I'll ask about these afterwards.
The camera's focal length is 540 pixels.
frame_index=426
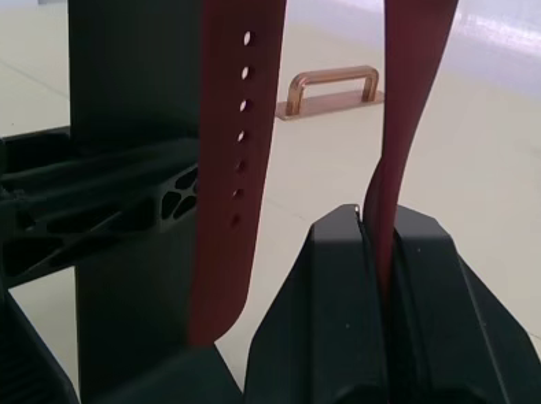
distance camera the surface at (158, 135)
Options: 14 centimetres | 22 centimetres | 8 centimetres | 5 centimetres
14 centimetres
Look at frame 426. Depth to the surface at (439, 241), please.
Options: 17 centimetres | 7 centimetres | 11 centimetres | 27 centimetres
7 centimetres
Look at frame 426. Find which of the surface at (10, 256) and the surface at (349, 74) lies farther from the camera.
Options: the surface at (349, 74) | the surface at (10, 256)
the surface at (349, 74)
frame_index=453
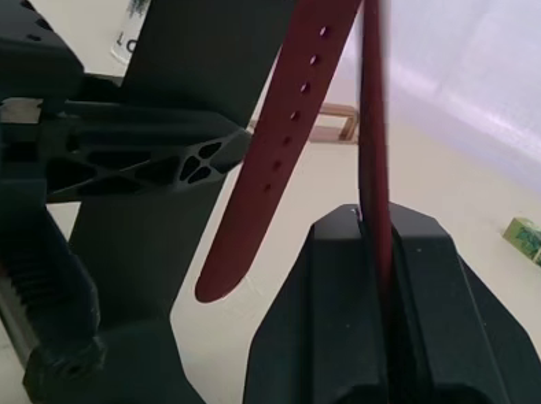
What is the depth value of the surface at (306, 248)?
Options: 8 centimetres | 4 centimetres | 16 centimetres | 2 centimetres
8 centimetres
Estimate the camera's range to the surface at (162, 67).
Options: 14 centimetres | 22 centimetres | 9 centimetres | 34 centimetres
14 centimetres
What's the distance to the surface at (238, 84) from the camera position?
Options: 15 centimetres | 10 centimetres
15 centimetres
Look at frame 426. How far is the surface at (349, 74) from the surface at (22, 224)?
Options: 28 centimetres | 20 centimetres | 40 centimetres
40 centimetres
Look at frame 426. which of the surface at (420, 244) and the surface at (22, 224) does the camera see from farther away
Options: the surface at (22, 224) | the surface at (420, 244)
the surface at (22, 224)
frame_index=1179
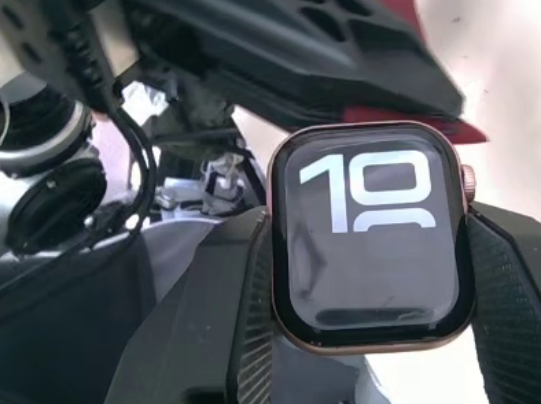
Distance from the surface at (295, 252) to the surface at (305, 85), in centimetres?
3 centimetres.
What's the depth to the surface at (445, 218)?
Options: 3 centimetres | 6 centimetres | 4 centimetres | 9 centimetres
9 centimetres
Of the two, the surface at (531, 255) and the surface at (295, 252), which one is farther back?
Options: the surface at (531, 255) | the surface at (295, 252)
the surface at (295, 252)
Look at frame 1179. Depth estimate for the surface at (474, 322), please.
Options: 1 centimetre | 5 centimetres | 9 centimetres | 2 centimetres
9 centimetres
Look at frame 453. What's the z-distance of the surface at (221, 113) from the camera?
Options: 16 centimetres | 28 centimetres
16 centimetres
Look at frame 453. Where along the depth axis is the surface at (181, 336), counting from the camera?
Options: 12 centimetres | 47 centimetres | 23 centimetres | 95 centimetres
23 centimetres
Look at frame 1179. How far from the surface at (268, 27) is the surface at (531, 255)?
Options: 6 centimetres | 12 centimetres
6 centimetres
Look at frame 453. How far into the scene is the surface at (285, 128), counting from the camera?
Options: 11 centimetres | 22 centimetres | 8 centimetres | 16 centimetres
11 centimetres
